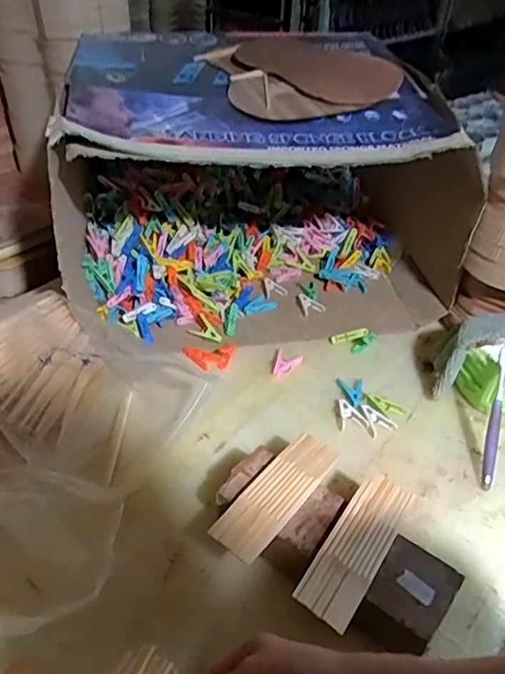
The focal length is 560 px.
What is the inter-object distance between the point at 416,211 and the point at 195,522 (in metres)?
0.547

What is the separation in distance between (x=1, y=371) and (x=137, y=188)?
1.407 ft

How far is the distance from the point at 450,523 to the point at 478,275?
37.3 centimetres

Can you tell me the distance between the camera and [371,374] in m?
0.854

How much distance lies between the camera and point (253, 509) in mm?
565

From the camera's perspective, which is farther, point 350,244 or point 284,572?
point 350,244

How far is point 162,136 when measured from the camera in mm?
723

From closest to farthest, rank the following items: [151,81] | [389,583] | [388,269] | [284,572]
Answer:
1. [389,583]
2. [284,572]
3. [151,81]
4. [388,269]

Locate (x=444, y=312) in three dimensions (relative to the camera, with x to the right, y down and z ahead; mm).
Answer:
(321, -39, 958)

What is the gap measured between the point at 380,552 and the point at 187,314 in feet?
1.673

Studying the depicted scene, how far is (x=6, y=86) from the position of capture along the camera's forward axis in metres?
1.202

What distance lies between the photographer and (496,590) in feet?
1.914

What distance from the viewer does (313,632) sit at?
540 millimetres

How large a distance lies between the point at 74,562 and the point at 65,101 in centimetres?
59.2

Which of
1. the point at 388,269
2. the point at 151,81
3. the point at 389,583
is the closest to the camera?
the point at 389,583

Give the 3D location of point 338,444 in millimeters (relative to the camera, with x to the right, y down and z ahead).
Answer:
(111, 140, 726)

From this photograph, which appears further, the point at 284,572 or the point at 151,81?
the point at 151,81

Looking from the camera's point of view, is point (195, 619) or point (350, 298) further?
point (350, 298)

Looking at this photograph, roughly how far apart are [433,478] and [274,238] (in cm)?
56.6

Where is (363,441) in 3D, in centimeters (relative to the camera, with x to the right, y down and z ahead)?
(14.5, 13.7, 73.3)

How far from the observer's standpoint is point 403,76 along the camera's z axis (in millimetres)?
942

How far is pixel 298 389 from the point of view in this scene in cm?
82.4

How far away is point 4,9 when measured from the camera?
1097mm
